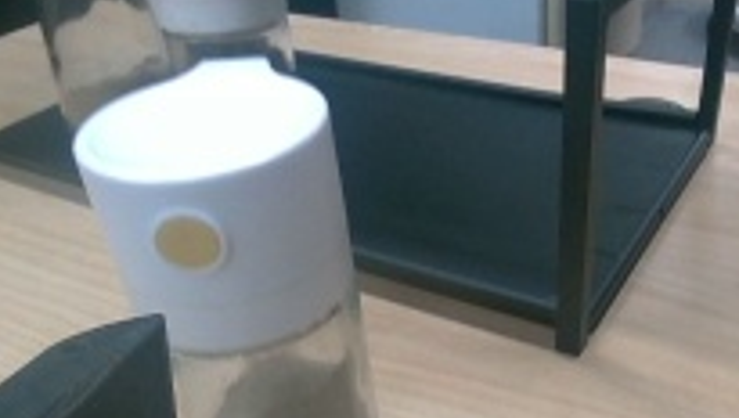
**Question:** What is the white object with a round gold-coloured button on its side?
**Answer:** A container's lid

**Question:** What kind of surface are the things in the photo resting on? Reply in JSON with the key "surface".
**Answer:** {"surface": "light wood-grain tabletop"}

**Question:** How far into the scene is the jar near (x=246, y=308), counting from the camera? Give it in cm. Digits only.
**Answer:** 20.0

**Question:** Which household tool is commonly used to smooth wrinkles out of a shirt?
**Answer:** An iron

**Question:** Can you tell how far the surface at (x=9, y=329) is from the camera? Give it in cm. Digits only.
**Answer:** 39.4

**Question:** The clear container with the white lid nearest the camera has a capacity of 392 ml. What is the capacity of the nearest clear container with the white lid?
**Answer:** The nearest clear container with the white lid has a capacity of 392 ml.

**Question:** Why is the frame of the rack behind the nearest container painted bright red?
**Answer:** The rack's frame isn't bright red; it is black or very dark.

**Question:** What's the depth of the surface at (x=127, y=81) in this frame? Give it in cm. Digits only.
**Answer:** 47.5

